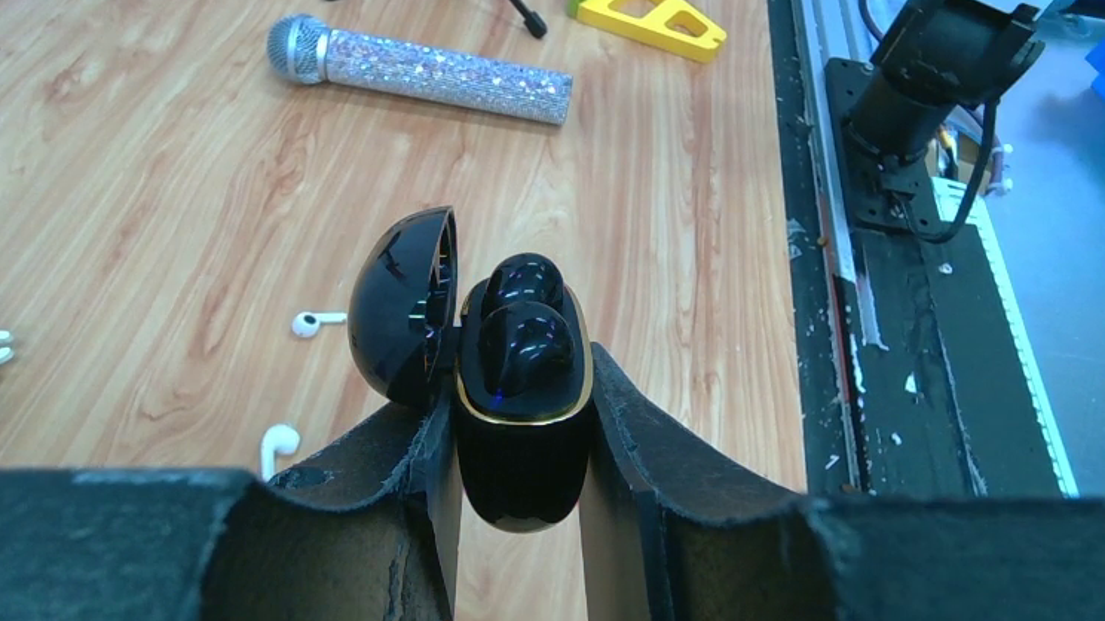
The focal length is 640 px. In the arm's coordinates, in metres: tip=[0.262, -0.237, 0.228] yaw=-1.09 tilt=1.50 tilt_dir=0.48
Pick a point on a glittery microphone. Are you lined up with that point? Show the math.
Glittery microphone: at (317, 55)
Spot straight below the gripper: (525, 353)
Error right in the image ~ -0.149 m
Error up in the image ~ 0.336 m
Image right, in the arm's axes = (cos(yaw), sin(yaw)) = (cos(-1.09), sin(-1.09)) = (0.462, -0.887)
Image up, in the arm's axes = (-sin(yaw), cos(yaw)) = (0.887, 0.462)
Move = error right * image right + error up * image up = -0.149 * (0.462, -0.887) + 0.336 * (0.887, 0.462) = (0.229, 0.287) m
Goal = tip + move = (0.262, -0.237) + (0.229, 0.287) = (0.491, 0.050) m
Distance to move = sqrt(0.229**2 + 0.287**2) = 0.367 m
Lined up (within 0.02 m)? 0.367 >= 0.02, so no
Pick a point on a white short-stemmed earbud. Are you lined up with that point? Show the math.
White short-stemmed earbud: at (281, 439)
Spot straight below the gripper: (525, 353)
Error right in the image ~ -0.119 m
Error up in the image ~ 0.052 m, ignoring height (the point only appears below the landing spot because of the viewpoint)
Image right, in the arm's axes = (cos(yaw), sin(yaw)) = (cos(-1.09), sin(-1.09)) = (0.462, -0.887)
Image up, in the arm's axes = (-sin(yaw), cos(yaw)) = (0.887, 0.462)
Move = error right * image right + error up * image up = -0.119 * (0.462, -0.887) + 0.052 * (0.887, 0.462) = (-0.009, 0.130) m
Goal = tip + move = (0.262, -0.237) + (-0.009, 0.130) = (0.253, -0.107) m
Distance to move = sqrt((-0.009)**2 + 0.130**2) = 0.130 m
Lined up (within 0.02 m)? 0.130 >= 0.02, so no
